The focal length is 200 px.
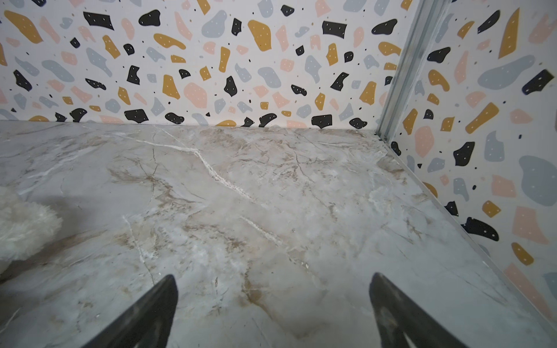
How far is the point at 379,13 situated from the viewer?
41.0 centimetres

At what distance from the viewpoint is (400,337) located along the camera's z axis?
78 millimetres

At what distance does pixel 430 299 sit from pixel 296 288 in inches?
5.29

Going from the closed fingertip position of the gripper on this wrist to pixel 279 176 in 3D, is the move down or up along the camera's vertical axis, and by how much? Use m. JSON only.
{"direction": "up", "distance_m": 0.042}

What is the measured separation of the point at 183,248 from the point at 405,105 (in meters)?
0.542

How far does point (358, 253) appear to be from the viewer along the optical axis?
0.233 meters

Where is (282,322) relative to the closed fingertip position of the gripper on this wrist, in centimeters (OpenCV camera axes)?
(0.9, 7.9, 8.4)

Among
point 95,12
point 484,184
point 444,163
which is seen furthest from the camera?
point 95,12

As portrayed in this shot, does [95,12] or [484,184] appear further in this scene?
[95,12]

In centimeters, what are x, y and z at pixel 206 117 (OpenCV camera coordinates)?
(-18.1, -13.7, 52.7)

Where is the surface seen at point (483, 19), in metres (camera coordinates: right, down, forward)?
(0.340, -0.232, 0.319)

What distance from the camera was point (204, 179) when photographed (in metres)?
0.332

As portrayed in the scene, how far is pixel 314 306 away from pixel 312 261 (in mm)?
43

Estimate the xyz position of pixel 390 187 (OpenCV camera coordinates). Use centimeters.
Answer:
(19.5, 2.6, 32.9)

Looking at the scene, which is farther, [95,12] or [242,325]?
[95,12]

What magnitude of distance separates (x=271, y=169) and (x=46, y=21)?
56.1 centimetres

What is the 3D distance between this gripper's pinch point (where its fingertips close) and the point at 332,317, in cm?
12.9

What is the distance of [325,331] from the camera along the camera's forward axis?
0.174m

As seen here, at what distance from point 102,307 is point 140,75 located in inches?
18.56

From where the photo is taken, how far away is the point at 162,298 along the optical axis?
82 mm

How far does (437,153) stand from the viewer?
15.28 inches

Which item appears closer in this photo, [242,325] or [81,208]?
[242,325]

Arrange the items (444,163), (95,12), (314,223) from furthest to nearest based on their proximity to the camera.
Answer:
(95,12), (444,163), (314,223)

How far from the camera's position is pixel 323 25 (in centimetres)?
42.1

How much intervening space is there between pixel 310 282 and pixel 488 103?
37.7cm

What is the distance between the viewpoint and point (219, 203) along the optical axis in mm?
290

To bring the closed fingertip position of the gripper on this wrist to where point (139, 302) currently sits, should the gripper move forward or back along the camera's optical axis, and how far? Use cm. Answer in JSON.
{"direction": "back", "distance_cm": 2.0}
